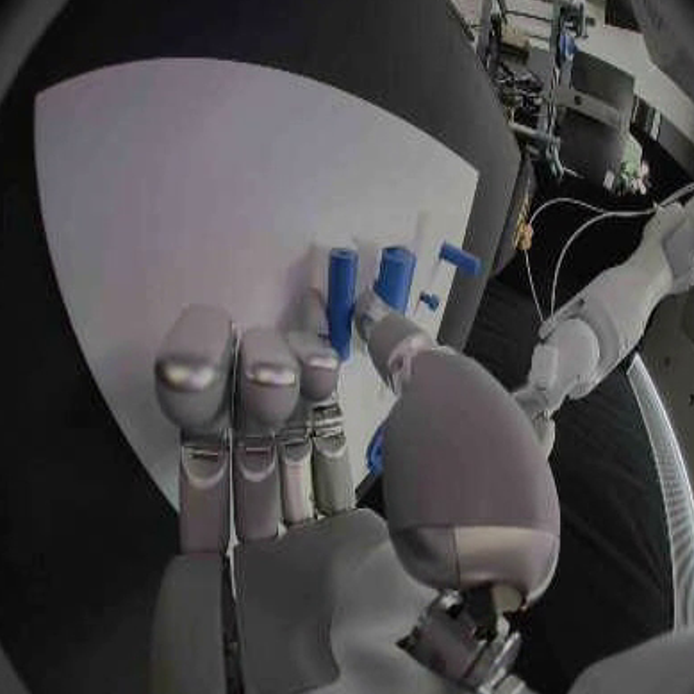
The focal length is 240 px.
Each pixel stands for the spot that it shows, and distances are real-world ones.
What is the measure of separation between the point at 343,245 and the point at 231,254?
6.7 centimetres

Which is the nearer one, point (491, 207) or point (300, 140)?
point (300, 140)

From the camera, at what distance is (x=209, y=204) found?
7.6 centimetres

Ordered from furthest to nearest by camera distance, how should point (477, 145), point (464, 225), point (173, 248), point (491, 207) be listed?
point (491, 207) > point (464, 225) > point (477, 145) > point (173, 248)

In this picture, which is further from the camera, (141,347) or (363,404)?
(363,404)

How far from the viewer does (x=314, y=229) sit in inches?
4.64

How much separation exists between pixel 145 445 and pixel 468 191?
0.352 m

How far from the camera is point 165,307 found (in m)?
0.076

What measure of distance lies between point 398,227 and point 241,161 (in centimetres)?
12.2

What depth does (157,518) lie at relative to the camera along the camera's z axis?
9.7 centimetres

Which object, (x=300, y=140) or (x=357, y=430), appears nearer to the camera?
(x=300, y=140)

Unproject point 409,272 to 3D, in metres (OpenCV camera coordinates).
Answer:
(0.039, -0.038, 0.146)

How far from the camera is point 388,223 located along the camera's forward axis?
159mm

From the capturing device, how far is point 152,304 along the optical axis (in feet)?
0.237

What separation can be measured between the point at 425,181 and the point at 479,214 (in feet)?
0.738

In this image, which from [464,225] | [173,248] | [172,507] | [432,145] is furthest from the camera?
[464,225]

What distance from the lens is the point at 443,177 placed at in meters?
0.192

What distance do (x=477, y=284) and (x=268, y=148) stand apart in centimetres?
55.6

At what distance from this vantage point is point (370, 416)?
27.3cm

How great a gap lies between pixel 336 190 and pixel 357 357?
4.30 inches

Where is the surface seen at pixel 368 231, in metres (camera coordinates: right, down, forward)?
(0.013, -0.060, 0.147)

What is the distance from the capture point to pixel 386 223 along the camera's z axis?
0.158 m

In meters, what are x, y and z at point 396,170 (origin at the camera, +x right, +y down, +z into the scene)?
(0.033, -0.096, 0.144)
